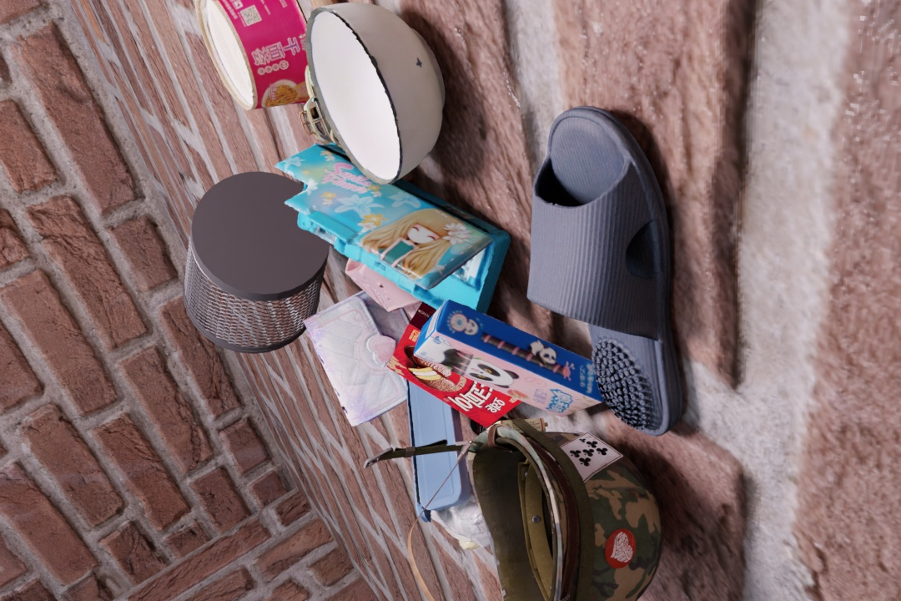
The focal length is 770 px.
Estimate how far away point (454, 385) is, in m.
0.78
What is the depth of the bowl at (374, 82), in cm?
65.8
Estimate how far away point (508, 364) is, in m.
0.65
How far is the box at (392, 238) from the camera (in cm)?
69.5
